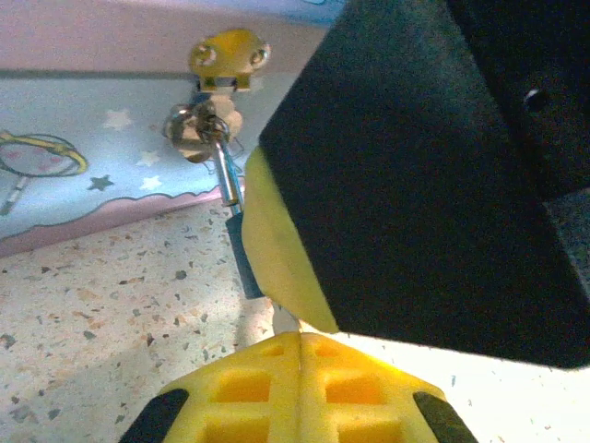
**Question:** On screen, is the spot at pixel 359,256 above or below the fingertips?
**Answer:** Above

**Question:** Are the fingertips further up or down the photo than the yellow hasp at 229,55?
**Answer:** Down

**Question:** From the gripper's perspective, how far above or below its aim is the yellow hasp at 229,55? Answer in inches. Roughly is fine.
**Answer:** Up: 3 inches

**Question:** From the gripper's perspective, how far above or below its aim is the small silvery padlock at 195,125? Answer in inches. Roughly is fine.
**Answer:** Up: 2 inches

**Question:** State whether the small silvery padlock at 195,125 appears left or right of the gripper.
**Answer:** Left

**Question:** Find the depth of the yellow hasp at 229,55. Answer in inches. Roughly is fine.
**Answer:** 3 inches

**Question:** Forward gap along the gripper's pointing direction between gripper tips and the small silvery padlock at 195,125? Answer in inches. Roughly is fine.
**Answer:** 1 inch

